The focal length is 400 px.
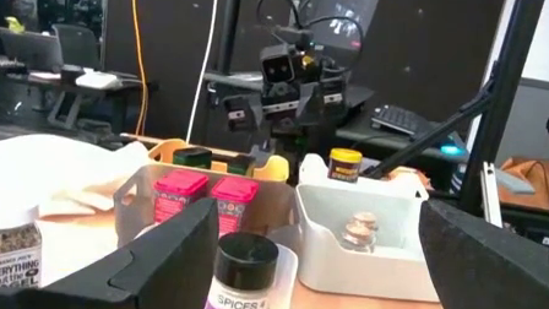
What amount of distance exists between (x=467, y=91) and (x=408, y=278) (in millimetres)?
2943

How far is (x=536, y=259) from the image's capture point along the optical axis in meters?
0.070

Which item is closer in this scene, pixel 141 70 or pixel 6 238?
pixel 6 238

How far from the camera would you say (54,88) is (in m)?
1.917

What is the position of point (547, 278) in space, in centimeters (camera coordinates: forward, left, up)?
(6.4, -4.4, -2.0)

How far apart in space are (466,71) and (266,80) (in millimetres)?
2812

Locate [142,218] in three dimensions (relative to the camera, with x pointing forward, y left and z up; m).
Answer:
(0.467, 0.155, -0.075)

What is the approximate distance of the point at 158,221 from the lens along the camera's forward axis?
45.5cm

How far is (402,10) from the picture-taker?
9.564ft

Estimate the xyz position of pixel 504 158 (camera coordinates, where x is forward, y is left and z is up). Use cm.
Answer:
(165.7, -96.5, -1.8)

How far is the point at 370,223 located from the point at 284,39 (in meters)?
0.318

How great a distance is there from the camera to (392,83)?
304.5 cm

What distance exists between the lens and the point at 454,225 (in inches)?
3.47

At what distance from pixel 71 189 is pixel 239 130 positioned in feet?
0.799

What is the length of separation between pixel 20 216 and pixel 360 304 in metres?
0.334

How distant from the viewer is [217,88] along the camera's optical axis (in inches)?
47.29

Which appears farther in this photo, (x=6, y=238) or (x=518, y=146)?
(x=518, y=146)

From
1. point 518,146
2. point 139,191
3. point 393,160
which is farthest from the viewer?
point 518,146

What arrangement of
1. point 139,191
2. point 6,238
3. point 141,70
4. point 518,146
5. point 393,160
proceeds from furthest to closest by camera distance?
1. point 141,70
2. point 518,146
3. point 393,160
4. point 139,191
5. point 6,238

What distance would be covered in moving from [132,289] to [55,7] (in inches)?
147.91

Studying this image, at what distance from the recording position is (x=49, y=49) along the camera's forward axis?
206.6cm

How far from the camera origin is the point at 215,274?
0.889ft

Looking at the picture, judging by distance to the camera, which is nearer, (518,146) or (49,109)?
(518,146)
